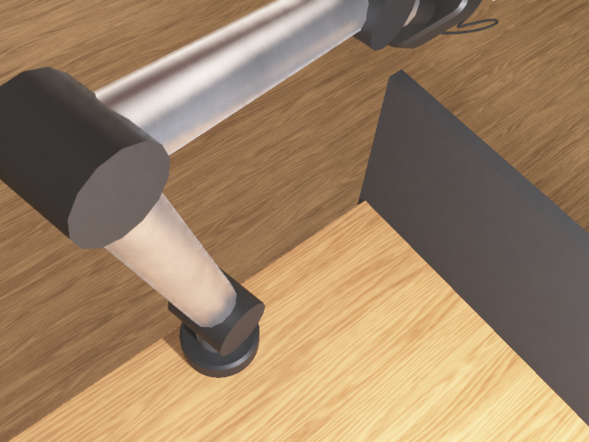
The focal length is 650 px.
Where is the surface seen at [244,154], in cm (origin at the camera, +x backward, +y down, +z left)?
(-210.4, -21.4, 15.9)

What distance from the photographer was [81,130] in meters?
0.343

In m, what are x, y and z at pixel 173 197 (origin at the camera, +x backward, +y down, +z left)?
(-2.003, -0.071, 0.371)

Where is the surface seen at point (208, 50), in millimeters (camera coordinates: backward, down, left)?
(-430, -112, 57)

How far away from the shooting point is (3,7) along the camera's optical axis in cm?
239.2

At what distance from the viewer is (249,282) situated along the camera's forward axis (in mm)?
854

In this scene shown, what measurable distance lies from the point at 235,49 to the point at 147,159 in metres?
0.119

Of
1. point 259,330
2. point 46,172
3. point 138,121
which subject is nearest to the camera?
point 46,172

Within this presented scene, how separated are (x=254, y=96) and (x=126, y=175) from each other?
0.140 meters

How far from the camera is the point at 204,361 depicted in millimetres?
759

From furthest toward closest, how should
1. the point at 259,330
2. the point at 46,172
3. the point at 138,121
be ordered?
the point at 259,330
the point at 138,121
the point at 46,172

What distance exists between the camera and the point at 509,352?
82.1 cm

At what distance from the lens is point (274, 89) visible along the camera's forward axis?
2261 mm

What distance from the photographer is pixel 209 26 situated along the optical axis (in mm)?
2403

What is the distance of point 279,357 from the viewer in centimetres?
80.3

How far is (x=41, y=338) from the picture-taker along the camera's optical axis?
1750mm

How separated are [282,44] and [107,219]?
18.9 cm

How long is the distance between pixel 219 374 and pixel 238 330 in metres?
0.102

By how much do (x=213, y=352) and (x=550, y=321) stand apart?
39.1 centimetres

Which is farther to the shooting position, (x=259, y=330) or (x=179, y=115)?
(x=259, y=330)

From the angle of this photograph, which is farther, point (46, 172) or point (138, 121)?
point (138, 121)

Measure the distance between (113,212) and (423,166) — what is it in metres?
0.480
